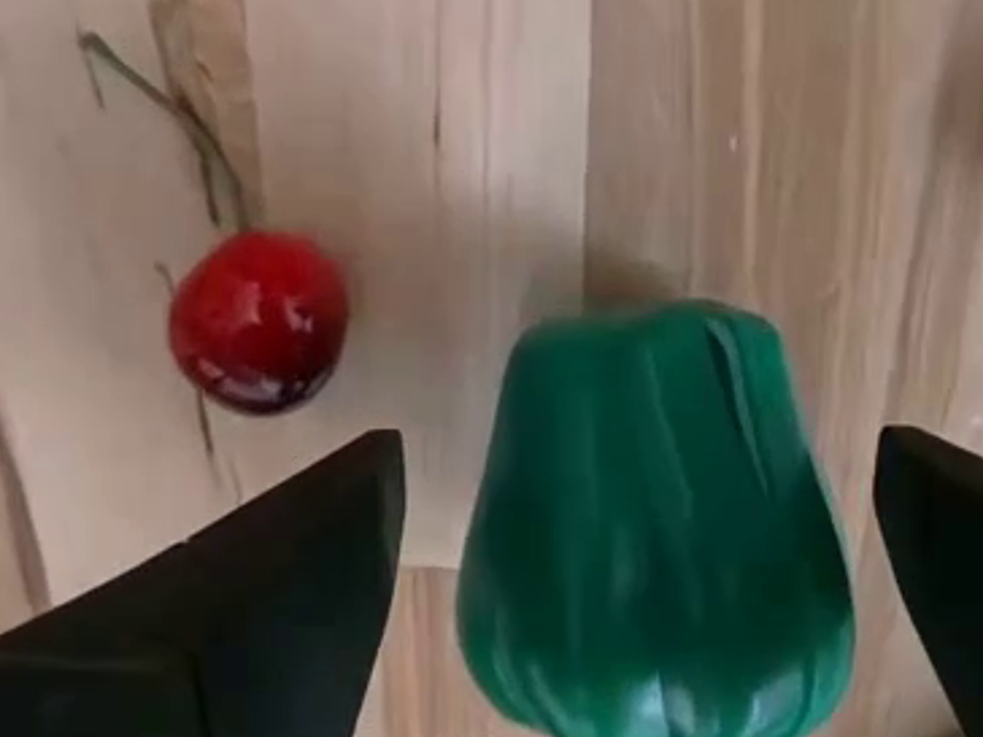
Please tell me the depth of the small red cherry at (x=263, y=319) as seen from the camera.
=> 10.8 cm
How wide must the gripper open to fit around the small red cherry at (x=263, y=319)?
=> 2.3 cm
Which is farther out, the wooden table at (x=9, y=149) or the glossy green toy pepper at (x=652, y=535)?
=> the wooden table
